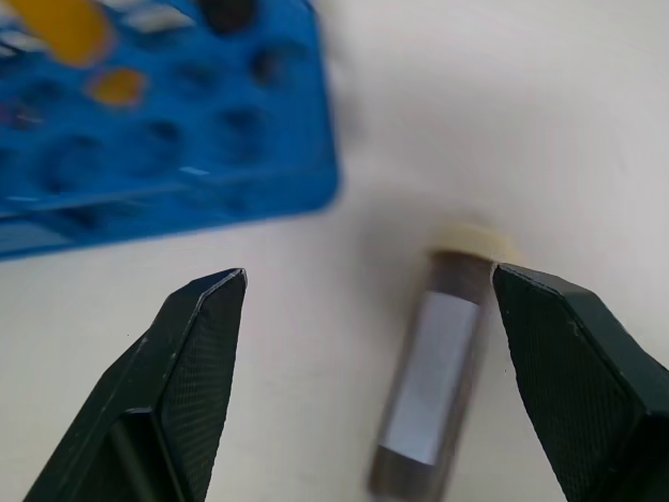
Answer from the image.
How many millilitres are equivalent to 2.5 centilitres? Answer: 25 millilitres
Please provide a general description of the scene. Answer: The view shows a pale, plain surface seen between two dark gripper fingers. A dark tube with a light cap and a blank pale label lies near the right finger, and part of a blue holder with round holes appears at the upper left. The background objects are out of focus.
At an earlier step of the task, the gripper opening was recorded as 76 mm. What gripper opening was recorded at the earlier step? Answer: 76 mm
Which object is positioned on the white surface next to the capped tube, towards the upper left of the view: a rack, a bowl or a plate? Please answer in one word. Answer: Rack
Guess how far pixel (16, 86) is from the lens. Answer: approx. 184 mm
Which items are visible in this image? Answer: A capped tube with a pale label, a blue holder with round holes and two dark gripper fingers are visible on or above a pale surface.
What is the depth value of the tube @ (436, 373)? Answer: approx. 146 mm
